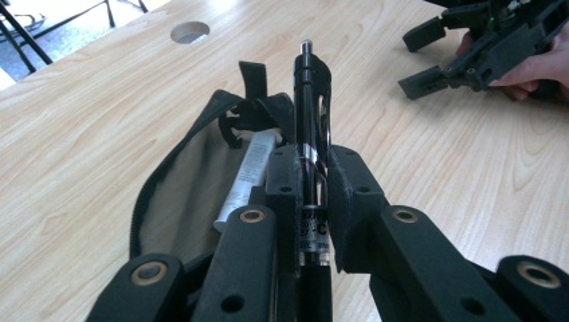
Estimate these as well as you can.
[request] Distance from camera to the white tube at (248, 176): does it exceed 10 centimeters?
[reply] yes
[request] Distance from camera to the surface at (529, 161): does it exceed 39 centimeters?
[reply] no
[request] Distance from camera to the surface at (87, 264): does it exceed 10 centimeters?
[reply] yes
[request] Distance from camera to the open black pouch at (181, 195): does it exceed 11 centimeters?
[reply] yes
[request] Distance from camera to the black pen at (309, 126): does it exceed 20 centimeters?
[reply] no
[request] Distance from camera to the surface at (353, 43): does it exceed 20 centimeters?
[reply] yes
